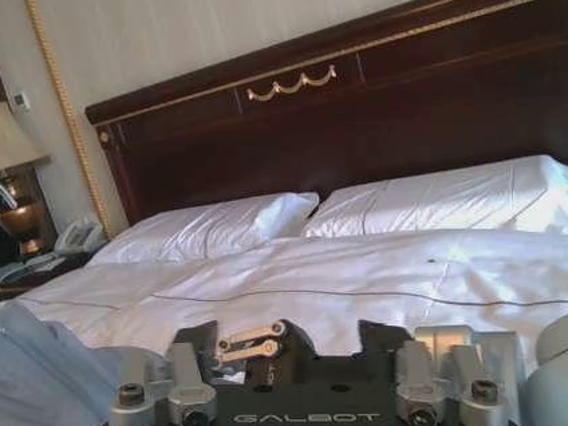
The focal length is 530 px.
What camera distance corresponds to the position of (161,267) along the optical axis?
1.559 metres

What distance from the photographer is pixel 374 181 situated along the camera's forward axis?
1856 millimetres

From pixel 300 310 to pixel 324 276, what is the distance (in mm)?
123

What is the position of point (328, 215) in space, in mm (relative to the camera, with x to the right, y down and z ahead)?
(129, 5, 1543)

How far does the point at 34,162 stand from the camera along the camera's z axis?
2.454 m

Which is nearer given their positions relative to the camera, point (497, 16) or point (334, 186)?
point (497, 16)

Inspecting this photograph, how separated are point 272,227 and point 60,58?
1366mm

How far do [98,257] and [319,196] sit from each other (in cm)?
85.9

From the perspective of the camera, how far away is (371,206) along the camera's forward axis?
1.485m

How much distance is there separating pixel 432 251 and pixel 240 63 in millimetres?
1164

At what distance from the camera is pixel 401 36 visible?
5.430ft

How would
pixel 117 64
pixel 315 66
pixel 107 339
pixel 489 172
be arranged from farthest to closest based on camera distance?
pixel 117 64
pixel 315 66
pixel 489 172
pixel 107 339

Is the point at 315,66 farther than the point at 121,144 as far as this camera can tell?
No

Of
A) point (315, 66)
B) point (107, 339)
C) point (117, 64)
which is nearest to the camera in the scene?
point (107, 339)

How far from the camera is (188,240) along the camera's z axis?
1807 millimetres

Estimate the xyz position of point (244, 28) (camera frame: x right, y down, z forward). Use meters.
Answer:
(-0.146, -0.674, 1.926)

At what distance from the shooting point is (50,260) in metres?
2.287

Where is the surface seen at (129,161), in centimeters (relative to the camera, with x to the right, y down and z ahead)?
(-68.3, -22.8, 230.0)

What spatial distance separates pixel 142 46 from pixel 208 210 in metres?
0.746

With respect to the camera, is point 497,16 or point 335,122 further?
point 335,122

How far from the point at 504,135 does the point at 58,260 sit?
1804mm

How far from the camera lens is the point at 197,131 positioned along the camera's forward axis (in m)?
2.097

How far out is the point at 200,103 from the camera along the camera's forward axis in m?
2.047
